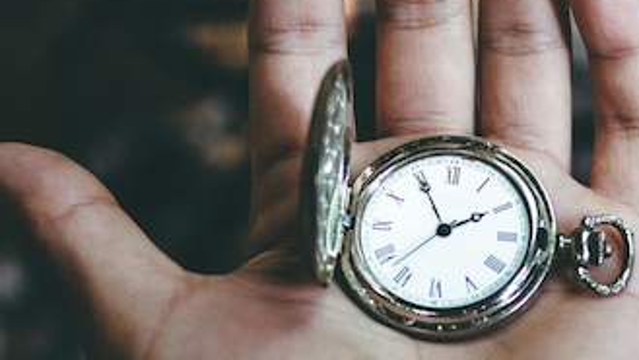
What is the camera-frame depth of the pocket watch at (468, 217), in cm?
33.5
